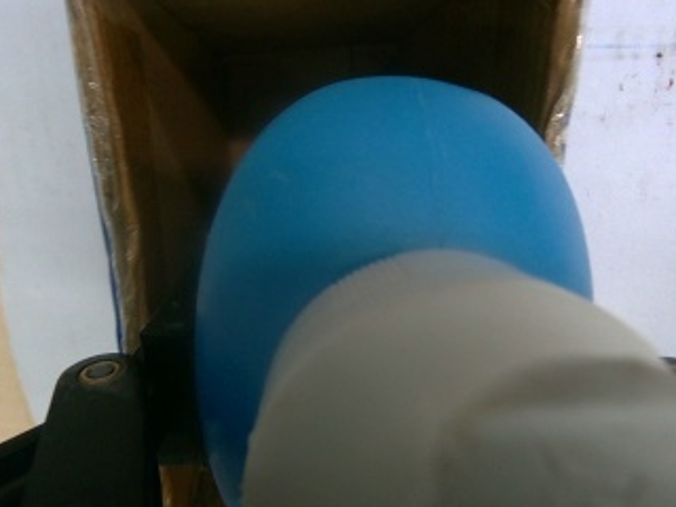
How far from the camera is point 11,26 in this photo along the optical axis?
236 millimetres

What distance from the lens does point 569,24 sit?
3.60 inches

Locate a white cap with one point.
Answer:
(503, 389)

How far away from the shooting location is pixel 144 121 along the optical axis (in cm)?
11.3

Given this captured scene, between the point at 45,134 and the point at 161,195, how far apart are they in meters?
0.18

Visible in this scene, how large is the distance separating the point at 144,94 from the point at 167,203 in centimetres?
2.9

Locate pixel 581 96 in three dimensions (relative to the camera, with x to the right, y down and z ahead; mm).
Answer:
(135, -88, 260)

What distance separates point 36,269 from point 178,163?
19.5 centimetres

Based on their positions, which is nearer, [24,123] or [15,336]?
[24,123]

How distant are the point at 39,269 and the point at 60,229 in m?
0.03

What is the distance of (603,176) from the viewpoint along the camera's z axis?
0.27 meters

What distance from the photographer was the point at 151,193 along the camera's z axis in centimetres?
11.3

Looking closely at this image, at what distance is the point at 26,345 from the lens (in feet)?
0.94

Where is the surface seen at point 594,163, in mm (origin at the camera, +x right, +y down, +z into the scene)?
(148, -52, 270)

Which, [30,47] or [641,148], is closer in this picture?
[30,47]

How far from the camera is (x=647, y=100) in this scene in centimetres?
26.4

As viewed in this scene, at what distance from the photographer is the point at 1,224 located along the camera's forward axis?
10.38 inches

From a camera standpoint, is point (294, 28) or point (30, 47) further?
point (30, 47)
